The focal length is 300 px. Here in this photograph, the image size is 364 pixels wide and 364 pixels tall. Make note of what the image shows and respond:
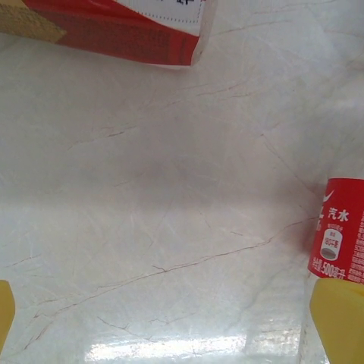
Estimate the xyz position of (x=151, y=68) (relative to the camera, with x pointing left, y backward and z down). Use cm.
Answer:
(1.7, -16.3, -6.2)

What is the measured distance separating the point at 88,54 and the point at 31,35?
0.101ft

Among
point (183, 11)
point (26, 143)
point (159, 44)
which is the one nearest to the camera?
point (183, 11)

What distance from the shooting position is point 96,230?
161 millimetres

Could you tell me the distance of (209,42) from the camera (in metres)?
0.17

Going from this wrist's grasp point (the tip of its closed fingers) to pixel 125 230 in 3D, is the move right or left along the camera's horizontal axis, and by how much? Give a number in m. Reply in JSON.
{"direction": "left", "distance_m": 0.025}

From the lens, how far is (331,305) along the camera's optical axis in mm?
87

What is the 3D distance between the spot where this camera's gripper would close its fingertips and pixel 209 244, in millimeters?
76

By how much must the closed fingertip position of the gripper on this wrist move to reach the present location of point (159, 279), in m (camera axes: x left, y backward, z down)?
(0.007, -0.071, 0.018)

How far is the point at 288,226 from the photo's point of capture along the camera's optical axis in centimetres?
16.8

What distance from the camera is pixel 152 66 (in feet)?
0.53

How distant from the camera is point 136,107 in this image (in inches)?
6.38

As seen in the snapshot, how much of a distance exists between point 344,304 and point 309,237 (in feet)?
0.30

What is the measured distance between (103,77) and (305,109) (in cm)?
11.2

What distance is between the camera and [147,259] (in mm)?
163

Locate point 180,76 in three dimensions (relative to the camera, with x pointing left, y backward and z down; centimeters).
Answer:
(0.1, -16.4, -5.8)

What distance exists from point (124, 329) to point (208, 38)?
166mm

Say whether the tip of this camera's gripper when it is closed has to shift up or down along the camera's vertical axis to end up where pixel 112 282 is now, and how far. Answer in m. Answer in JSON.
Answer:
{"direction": "down", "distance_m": 0.020}

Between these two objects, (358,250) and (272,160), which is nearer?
(358,250)

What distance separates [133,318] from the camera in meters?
0.16

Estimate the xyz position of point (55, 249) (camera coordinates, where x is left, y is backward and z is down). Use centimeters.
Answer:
(7.0, -15.9, 3.7)

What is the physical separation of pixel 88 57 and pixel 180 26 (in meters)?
0.07

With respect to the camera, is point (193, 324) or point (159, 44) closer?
point (159, 44)

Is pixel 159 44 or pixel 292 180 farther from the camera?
pixel 292 180

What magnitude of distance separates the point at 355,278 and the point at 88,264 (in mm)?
125

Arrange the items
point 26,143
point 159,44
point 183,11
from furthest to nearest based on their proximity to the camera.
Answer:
point 26,143 → point 159,44 → point 183,11

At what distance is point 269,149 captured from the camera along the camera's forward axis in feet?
0.55
